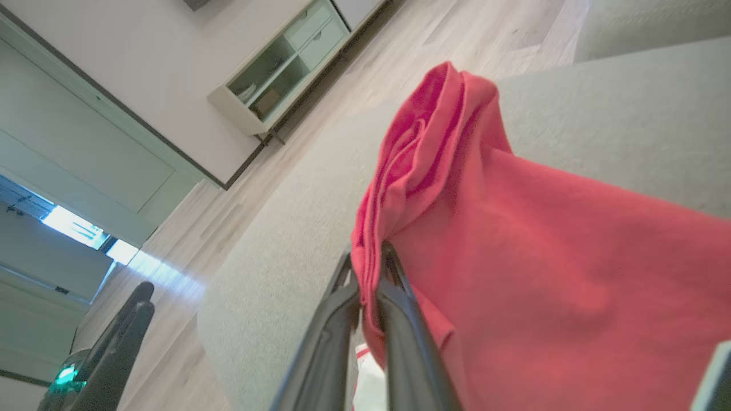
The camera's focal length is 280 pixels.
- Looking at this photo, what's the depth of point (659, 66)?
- about 8.3 in
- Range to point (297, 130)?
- about 77.3 in
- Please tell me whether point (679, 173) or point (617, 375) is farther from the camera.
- point (679, 173)
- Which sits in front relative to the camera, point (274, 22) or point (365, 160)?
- point (365, 160)
